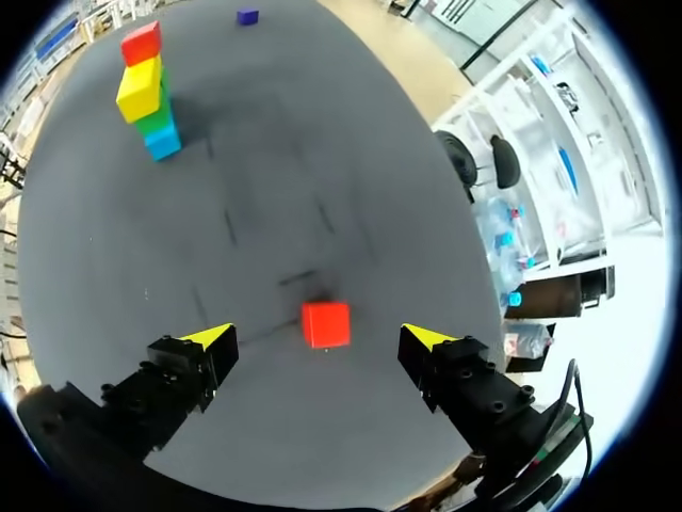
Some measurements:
[request] How far is the loose red cube located at (324, 324) from me, looking through this camera in m? A rough figure will do. Format: JSON
[reply] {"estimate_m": 0.16}
[request] From where this photo was taken, how far away is the spot at (393, 424) in m? A rough figure will do. Format: JSON
[reply] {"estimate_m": 0.18}
[request] Which lies at the greater depth: the spot at (282, 209) or the spot at (449, 354)? Format: JSON
[reply] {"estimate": "spot at (282, 209)"}
